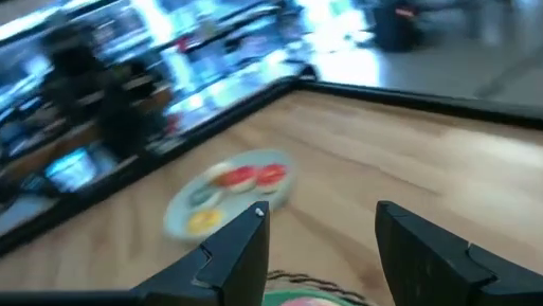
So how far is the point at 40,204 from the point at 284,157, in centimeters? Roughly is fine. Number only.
53
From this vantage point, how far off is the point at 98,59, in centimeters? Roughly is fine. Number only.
53
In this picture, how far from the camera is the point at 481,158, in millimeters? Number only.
331
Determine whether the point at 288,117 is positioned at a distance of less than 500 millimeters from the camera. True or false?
False.
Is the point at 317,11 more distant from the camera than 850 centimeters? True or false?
False.
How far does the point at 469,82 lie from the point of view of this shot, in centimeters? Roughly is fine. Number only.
218
